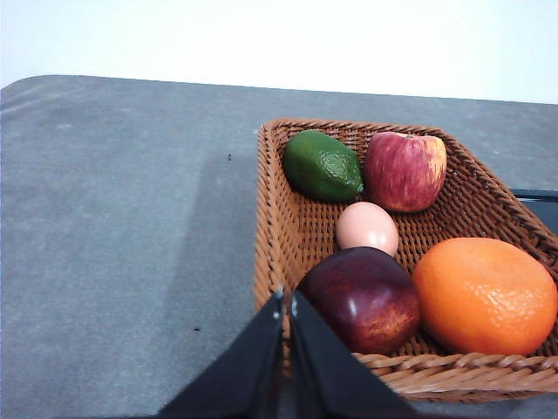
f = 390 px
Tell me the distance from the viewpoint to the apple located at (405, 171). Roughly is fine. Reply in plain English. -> Depth: 33 centimeters.
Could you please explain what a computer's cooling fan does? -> It moves air over or away from warm components so that they don't overheat.
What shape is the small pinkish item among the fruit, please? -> It is a smooth oval shape.
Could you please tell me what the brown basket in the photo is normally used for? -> It is normally used for holding or carrying things such as fruit.
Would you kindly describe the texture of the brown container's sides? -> The sides have a woven, wicker-like texture.
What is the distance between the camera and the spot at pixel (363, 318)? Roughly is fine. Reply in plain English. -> Estimated at 19 centimeters.
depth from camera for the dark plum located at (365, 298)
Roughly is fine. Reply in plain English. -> Its depth is about 20 centimeters.
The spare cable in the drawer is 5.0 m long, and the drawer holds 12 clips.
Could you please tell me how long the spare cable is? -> It is 5.0 m long.
